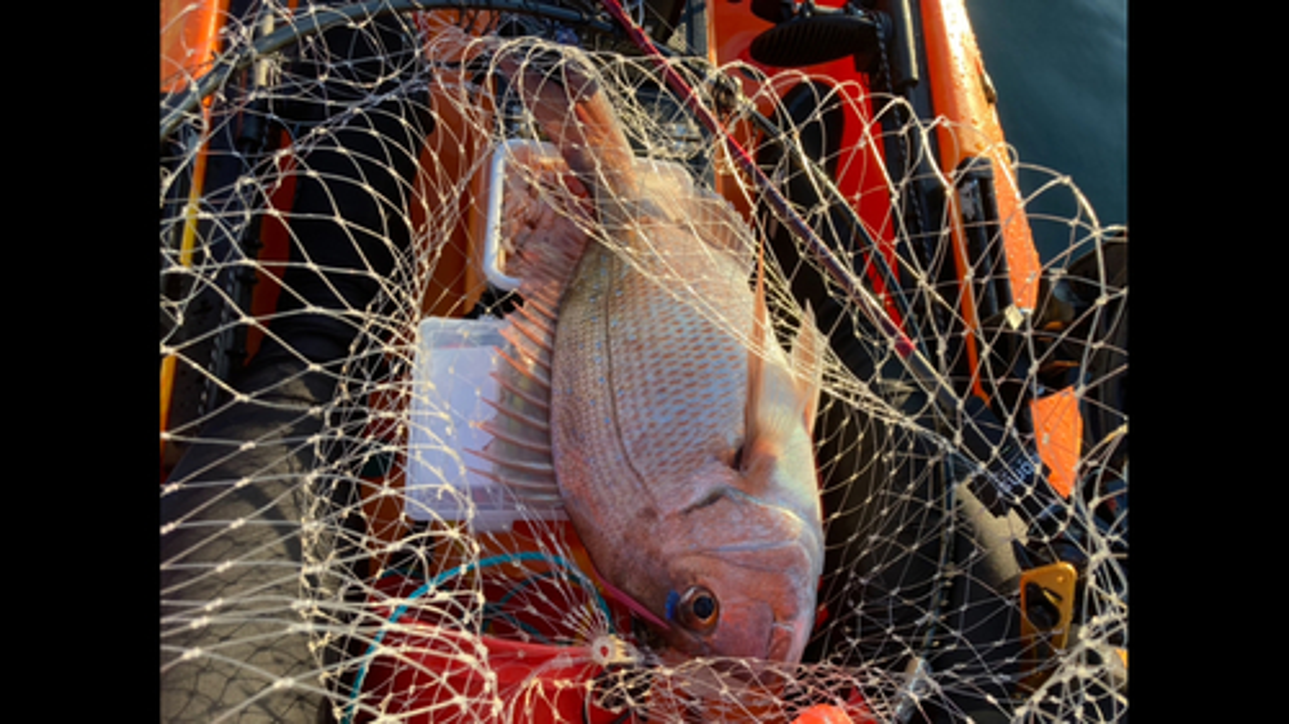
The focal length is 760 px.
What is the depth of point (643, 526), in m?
0.588
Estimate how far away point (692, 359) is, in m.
0.636
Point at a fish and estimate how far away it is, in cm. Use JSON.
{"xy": [663, 392], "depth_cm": 62.6}
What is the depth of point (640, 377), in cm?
63.5
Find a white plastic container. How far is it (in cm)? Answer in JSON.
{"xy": [457, 428], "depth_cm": 67.7}
